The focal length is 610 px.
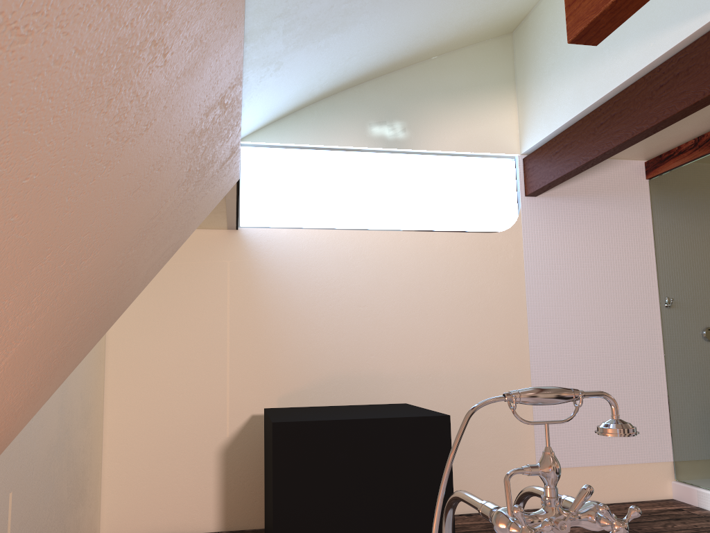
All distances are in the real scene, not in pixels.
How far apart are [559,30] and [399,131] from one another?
1.23 metres

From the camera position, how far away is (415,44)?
13.6ft

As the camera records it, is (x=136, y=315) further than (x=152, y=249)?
Yes

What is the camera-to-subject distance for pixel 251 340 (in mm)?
3986

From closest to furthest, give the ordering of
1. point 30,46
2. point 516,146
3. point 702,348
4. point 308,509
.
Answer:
point 30,46
point 308,509
point 702,348
point 516,146

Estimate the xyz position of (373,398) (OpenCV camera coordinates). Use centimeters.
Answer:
(12, 72, 410)

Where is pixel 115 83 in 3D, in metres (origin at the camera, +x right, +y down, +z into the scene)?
(-0.26, -0.23, 0.67)

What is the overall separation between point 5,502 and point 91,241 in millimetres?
1680

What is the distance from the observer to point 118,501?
148 inches

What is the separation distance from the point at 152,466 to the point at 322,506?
4.70 feet

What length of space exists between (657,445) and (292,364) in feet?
8.92

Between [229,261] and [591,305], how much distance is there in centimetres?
260

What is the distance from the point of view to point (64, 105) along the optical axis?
2.00ft

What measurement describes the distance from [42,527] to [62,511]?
1.02 ft

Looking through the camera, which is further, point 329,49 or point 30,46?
point 329,49

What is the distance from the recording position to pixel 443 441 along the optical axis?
3.02m

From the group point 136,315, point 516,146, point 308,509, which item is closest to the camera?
point 308,509

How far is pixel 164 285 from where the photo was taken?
3.92 m

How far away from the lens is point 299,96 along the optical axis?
13.2 feet

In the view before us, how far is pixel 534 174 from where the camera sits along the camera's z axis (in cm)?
435

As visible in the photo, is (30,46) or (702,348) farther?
(702,348)

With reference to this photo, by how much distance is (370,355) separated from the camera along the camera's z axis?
412 centimetres

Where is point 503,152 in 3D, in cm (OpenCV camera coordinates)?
(110, -102, 453)
